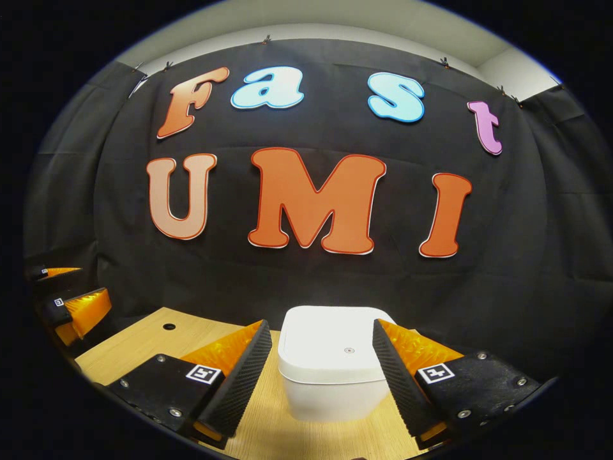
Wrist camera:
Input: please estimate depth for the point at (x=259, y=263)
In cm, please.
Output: About 59.7 cm
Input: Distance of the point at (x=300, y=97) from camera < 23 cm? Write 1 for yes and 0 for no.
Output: 0
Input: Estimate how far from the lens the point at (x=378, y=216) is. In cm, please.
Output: About 53.8 cm
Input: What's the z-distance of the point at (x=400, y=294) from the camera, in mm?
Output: About 587 mm
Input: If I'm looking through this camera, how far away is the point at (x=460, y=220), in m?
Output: About 0.514 m
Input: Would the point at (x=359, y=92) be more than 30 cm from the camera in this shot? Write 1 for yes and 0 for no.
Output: 1
